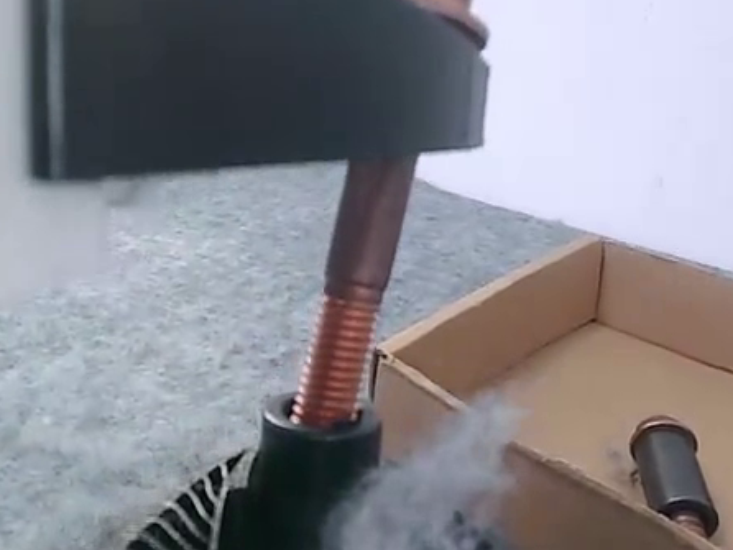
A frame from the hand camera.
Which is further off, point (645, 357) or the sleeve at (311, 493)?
point (645, 357)
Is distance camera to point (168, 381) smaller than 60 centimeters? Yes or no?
yes
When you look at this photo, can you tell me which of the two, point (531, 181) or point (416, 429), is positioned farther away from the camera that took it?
point (531, 181)
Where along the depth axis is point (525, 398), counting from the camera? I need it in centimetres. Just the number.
27.4
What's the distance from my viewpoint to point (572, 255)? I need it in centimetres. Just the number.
30.4
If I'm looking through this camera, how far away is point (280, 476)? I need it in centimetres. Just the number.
11.0
